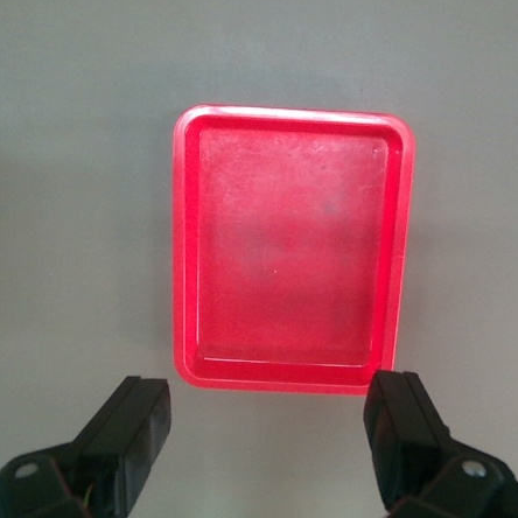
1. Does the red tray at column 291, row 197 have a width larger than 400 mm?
no
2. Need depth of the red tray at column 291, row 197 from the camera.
roughly 20.9 in
